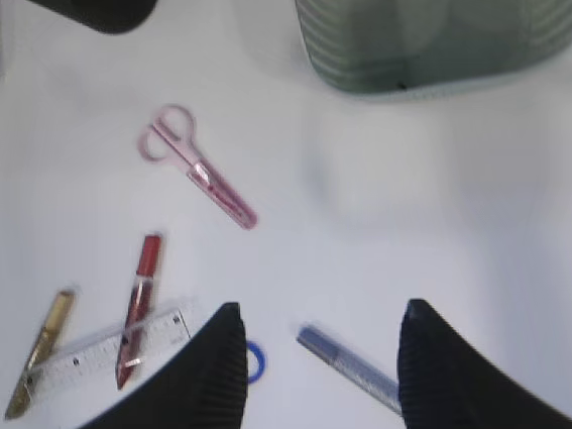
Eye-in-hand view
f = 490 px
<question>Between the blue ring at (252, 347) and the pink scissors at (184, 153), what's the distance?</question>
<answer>16.2 cm</answer>
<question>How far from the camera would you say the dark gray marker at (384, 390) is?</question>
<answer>35.8 cm</answer>
